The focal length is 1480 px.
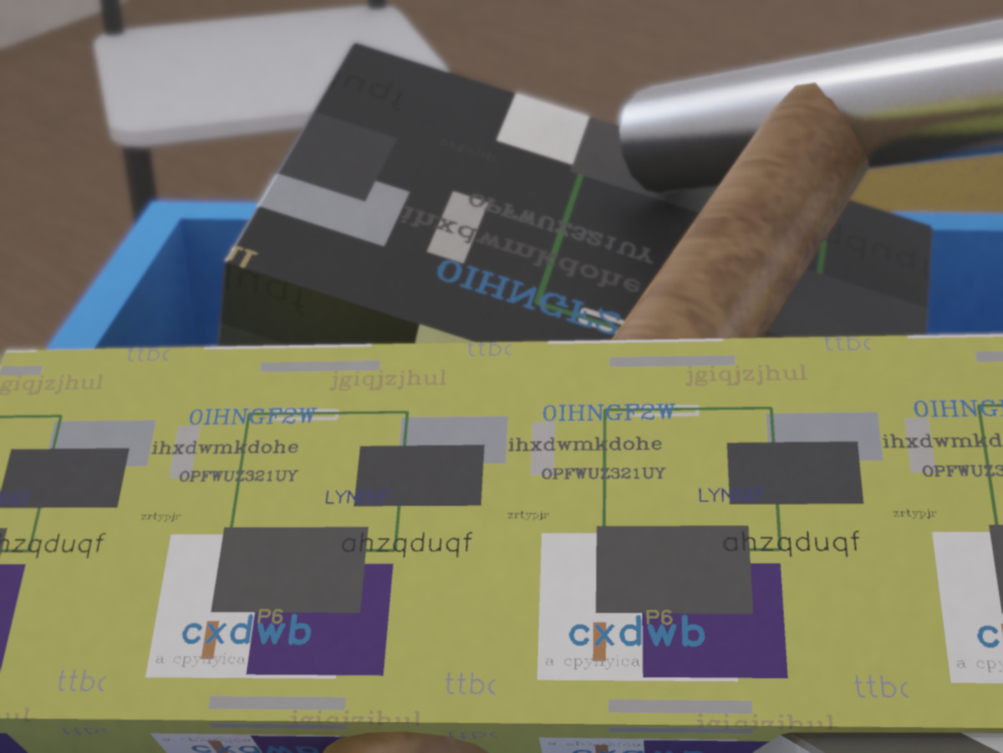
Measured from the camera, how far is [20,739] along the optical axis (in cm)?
25.4

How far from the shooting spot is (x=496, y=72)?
3.364m

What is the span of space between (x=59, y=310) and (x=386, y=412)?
7.242 ft

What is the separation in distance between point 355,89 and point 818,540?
18.8 cm

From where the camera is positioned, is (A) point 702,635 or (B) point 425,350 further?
(B) point 425,350

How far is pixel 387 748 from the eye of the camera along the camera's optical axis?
0.789ft

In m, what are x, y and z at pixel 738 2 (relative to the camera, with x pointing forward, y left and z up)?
(3.816, -0.610, 0.961)

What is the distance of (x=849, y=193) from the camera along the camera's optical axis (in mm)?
318

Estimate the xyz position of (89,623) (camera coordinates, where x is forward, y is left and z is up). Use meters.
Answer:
(0.253, 0.070, -0.042)

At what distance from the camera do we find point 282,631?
0.815 ft

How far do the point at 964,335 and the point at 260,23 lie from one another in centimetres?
197.5

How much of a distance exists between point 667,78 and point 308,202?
10.015ft

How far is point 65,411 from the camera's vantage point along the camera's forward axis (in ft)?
0.907

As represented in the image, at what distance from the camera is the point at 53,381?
0.280 metres

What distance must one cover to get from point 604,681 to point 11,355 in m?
0.131

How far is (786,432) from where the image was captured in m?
0.260

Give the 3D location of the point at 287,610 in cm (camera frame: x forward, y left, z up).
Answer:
(25.1, 3.6, -4.0)

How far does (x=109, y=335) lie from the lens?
0.402 meters

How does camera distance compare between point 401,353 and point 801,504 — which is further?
point 401,353

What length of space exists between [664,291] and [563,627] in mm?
79
